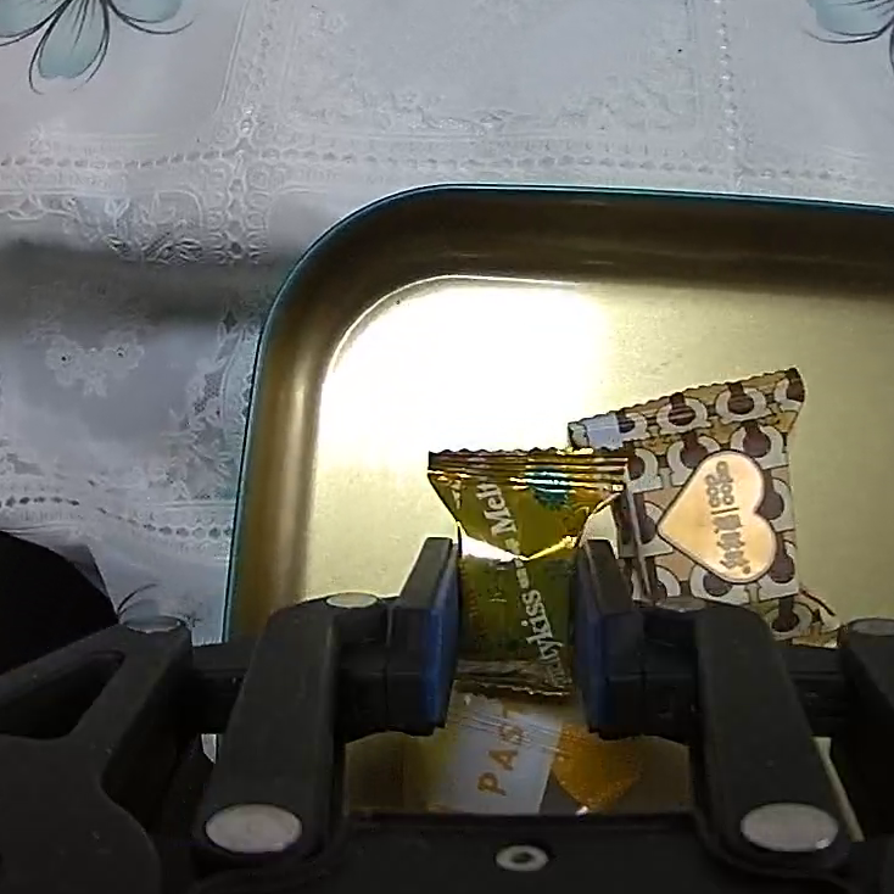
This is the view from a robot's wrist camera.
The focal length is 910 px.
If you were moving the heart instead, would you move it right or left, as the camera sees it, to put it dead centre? left
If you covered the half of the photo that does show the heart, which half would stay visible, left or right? left
